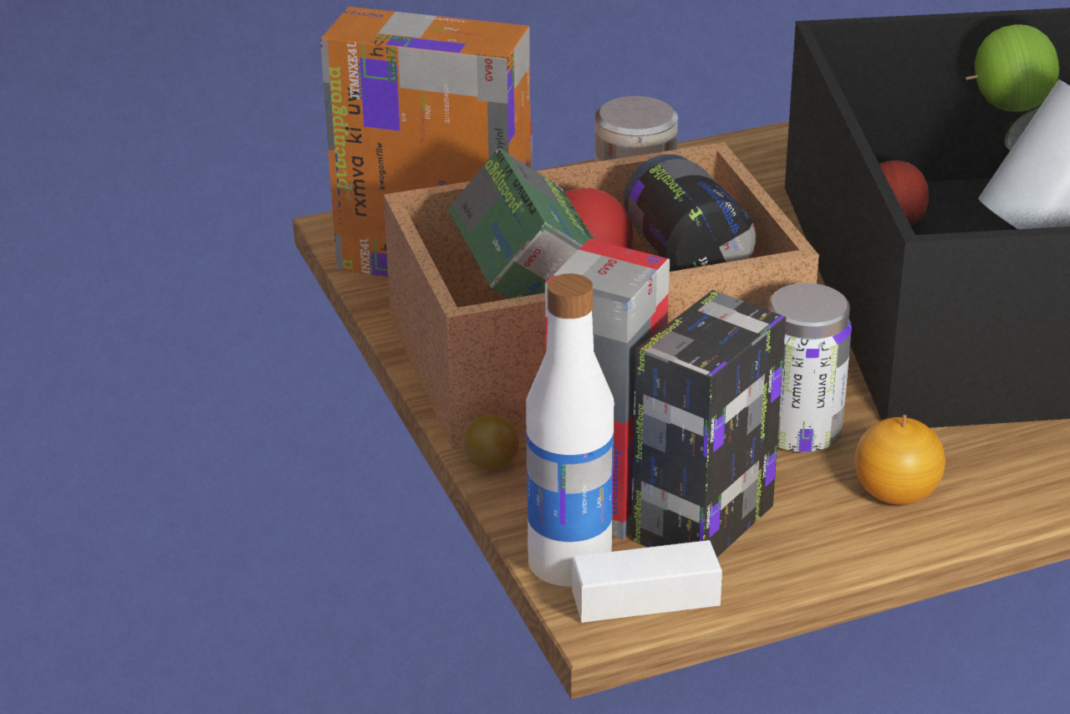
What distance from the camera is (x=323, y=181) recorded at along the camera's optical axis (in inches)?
149.08

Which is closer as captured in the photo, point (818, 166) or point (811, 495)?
point (811, 495)

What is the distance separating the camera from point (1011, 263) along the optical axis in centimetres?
153.7

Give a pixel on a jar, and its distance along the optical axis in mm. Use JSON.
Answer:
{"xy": [812, 365], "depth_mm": 1535}

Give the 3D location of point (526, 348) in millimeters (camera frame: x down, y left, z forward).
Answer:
(-7, 7, 1566)

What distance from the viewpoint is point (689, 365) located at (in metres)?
1.387

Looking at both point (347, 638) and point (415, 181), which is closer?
point (415, 181)

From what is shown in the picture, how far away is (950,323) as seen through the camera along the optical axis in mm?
1562

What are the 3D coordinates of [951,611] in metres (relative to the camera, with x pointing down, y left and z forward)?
(0.341, -0.558, 2.757)

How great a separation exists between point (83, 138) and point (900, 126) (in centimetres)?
236.9

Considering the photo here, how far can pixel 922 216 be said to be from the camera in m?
1.889

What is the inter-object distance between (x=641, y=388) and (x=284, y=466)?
66.48 inches

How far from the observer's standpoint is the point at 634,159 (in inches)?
68.44

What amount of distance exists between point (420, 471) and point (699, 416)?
5.454 feet

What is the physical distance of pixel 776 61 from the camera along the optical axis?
4.199m

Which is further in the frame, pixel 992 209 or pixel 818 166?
pixel 818 166

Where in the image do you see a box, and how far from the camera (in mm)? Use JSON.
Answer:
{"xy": [517, 226], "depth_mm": 1571}

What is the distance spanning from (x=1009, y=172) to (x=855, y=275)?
147 millimetres

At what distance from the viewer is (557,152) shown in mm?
3873
